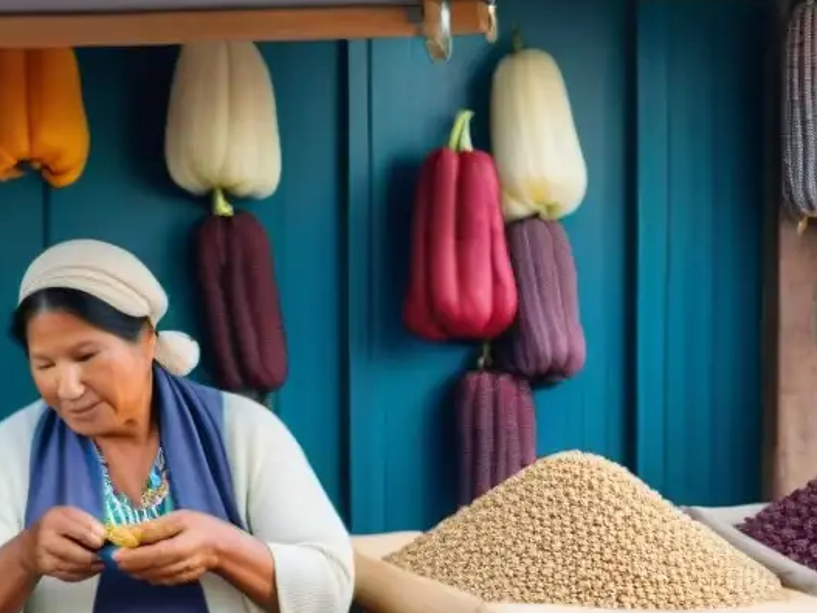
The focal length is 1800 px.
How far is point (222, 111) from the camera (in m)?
4.16
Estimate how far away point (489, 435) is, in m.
4.42
